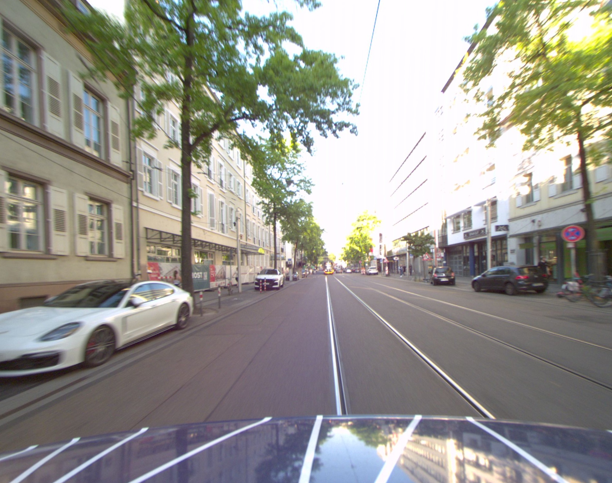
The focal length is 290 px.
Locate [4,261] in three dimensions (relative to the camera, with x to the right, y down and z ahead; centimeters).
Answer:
(-864, 63, 883)

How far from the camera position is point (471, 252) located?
28.2 metres

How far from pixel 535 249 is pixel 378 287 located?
1056cm

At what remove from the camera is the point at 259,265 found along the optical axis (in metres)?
40.8

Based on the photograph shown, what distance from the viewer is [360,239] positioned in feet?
220

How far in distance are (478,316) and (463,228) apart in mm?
22461

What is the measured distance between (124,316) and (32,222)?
7.35m

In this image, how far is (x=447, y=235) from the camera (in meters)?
32.9

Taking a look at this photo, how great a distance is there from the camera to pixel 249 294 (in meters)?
19.8

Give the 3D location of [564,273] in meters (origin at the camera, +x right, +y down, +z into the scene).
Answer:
(15.08, 1.88, 16.05)

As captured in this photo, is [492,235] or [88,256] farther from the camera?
[492,235]

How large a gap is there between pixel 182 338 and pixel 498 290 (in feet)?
48.9

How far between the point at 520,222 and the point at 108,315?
2358 centimetres

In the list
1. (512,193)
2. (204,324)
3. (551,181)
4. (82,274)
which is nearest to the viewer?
(204,324)

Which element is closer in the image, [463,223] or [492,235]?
[492,235]

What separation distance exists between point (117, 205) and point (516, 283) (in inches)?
741

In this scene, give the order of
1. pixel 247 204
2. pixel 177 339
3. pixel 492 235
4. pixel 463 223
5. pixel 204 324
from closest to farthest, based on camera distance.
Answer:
pixel 177 339 → pixel 204 324 → pixel 492 235 → pixel 463 223 → pixel 247 204

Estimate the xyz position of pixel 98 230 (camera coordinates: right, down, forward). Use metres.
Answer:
(-8.94, -0.42, 13.24)

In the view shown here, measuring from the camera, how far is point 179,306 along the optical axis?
25.9ft

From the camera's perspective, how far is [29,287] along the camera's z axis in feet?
31.1

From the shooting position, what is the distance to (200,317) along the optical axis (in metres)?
10.6

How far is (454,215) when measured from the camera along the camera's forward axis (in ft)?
95.9

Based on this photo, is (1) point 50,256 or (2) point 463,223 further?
(2) point 463,223
